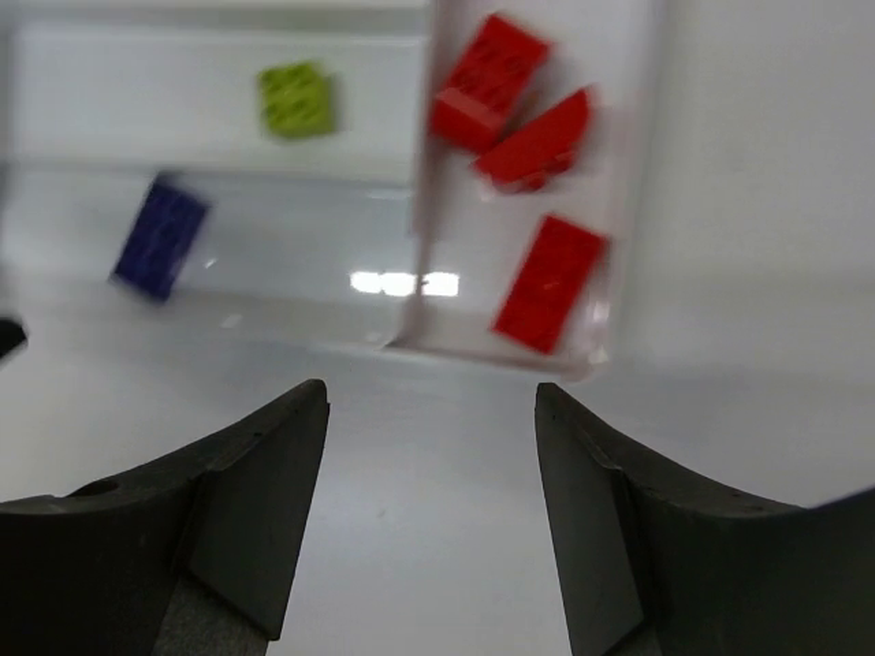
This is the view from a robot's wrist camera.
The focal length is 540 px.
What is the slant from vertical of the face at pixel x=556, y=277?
84 degrees.

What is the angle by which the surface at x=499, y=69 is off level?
5 degrees.

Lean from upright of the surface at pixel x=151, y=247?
87 degrees.

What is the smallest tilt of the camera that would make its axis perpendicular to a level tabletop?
11 degrees.

